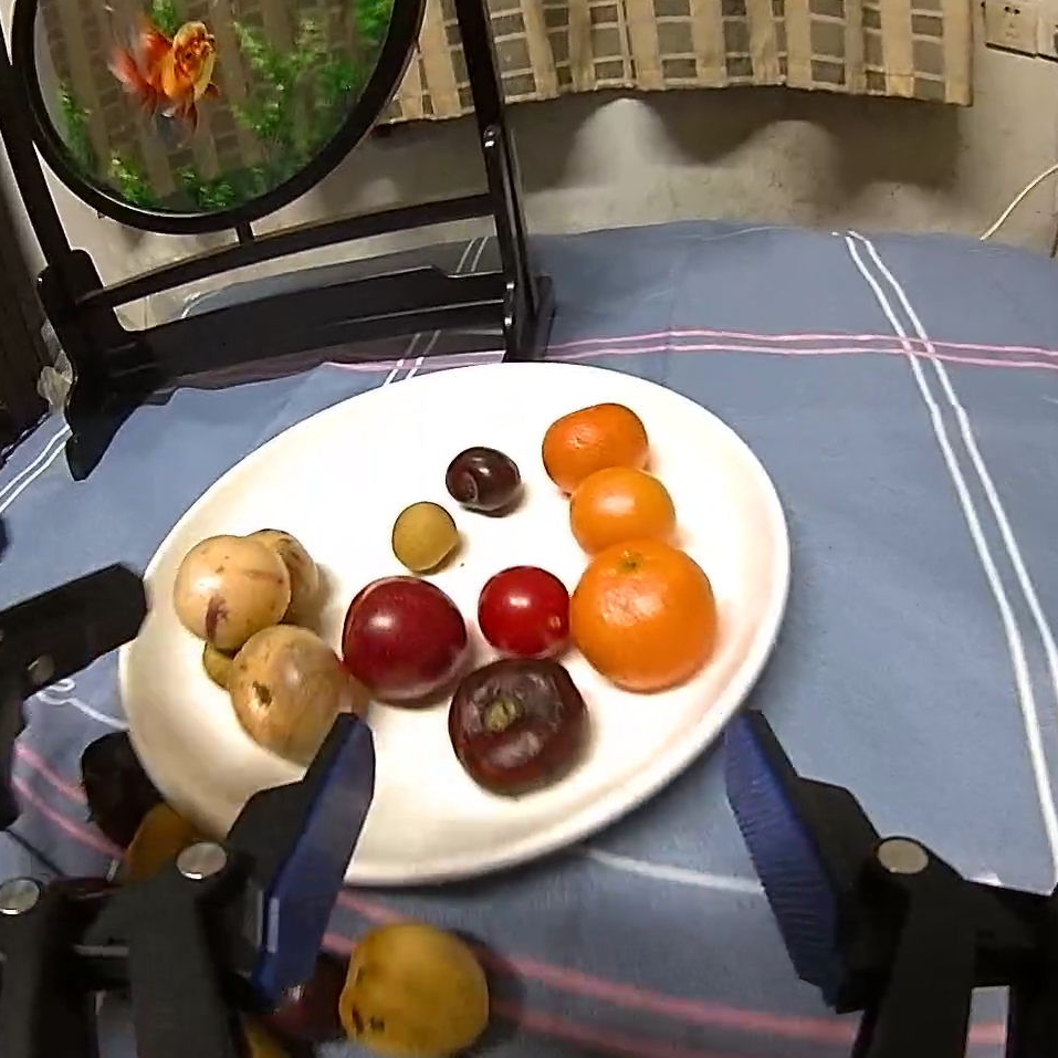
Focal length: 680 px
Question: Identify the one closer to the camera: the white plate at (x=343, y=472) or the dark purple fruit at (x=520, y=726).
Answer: The dark purple fruit

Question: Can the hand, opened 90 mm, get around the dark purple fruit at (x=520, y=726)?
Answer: Yes

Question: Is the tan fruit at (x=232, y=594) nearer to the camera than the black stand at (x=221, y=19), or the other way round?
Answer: The tan fruit

